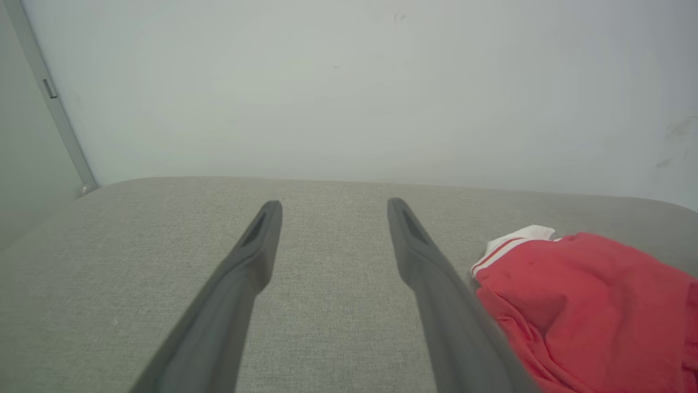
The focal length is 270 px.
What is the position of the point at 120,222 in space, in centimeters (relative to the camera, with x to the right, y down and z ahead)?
(-27.2, 4.2, 31.4)

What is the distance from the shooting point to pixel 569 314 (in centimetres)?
18.3

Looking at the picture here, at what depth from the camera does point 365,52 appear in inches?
19.44

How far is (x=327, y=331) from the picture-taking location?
210mm

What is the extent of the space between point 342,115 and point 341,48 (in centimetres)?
12.4

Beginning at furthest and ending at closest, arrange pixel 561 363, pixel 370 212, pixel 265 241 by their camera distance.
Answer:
pixel 370 212 > pixel 561 363 > pixel 265 241

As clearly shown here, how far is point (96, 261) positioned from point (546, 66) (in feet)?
2.504

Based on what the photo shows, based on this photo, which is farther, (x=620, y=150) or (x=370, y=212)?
(x=620, y=150)

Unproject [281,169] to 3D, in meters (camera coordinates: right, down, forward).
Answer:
(-0.147, -0.042, 0.602)

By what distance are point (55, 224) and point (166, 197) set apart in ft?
0.418

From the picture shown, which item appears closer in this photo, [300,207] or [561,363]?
[561,363]

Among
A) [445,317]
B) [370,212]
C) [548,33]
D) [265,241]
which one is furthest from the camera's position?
[548,33]

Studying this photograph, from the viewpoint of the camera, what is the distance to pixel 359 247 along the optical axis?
294mm

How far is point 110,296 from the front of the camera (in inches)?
8.88

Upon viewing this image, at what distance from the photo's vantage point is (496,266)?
24.0 centimetres

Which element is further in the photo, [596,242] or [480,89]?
[480,89]

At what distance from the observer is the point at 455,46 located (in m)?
0.493

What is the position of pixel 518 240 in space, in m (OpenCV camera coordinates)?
(0.170, 0.052, 0.262)

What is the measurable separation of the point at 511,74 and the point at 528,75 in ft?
0.118

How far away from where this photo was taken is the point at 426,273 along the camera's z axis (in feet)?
0.237

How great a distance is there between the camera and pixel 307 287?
0.244m

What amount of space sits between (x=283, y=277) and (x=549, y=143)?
651 mm

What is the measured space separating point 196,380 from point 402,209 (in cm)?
7.4
